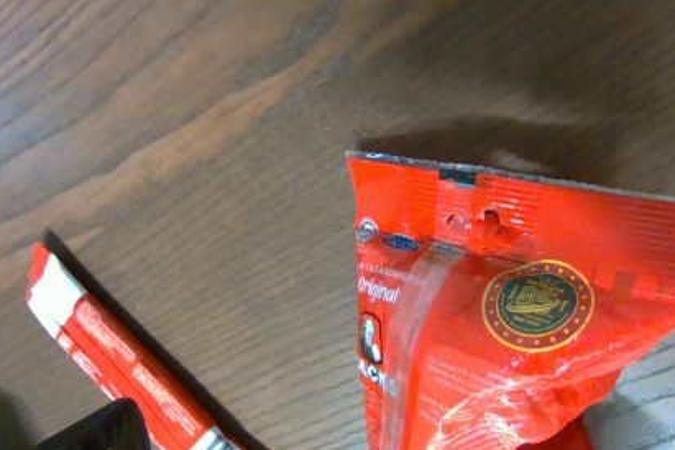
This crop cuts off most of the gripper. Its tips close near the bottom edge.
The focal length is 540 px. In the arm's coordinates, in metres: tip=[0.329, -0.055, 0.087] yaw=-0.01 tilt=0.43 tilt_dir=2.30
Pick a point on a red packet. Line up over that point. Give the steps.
Red packet: at (104, 348)
Spot straight below the gripper: (448, 360)
Error right in the image ≈ -0.166 m
Error up in the image ≈ -0.031 m (as if seen from straight overhead; perspective puts the point's pixel above the landing spot)
Image right, in the arm's axes = (cos(yaw), sin(yaw)) = (cos(-0.01), sin(-0.01)) = (1.000, -0.010)
Image up, in the arm's axes = (-sin(yaw), cos(yaw)) = (0.010, 1.000)
Move = error right * image right + error up * image up = -0.166 * (1.000, -0.010) + (-0.031) * (0.010, 1.000) = (-0.166, -0.029) m
New position = tip + move = (0.329, -0.055) + (-0.166, -0.029) = (0.163, -0.084) m
Distance to move = sqrt((-0.166)^2 + (-0.029)^2) = 0.169 m
Already lined up (within 0.02 m)? 0.169 >= 0.02, so no
